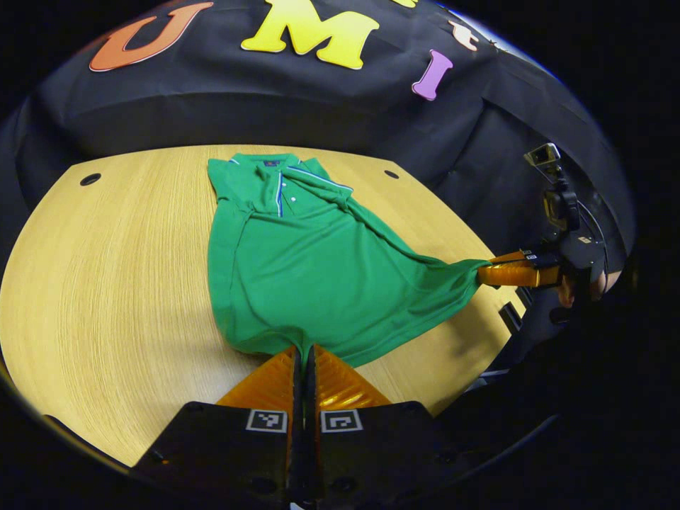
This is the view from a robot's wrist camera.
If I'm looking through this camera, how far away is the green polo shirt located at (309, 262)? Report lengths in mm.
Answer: 282 mm, roughly.
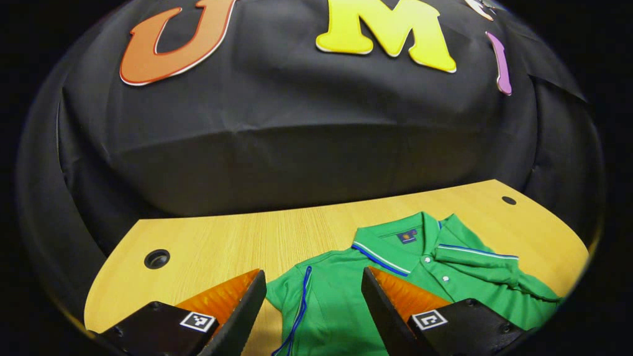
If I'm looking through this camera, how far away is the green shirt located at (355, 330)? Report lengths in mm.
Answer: 140 mm, roughly.
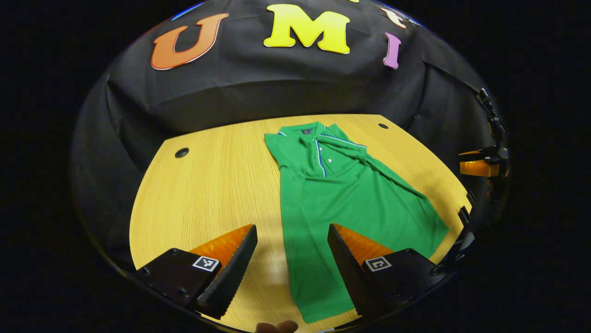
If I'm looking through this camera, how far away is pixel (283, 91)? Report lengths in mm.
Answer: 479 mm, roughly.
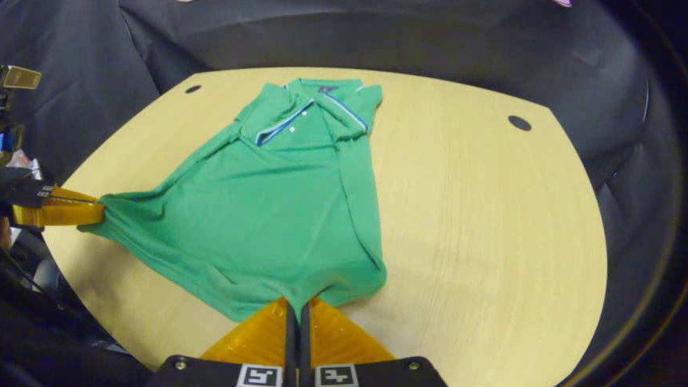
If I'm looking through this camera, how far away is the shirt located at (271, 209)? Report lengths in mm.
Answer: 290 mm, roughly.
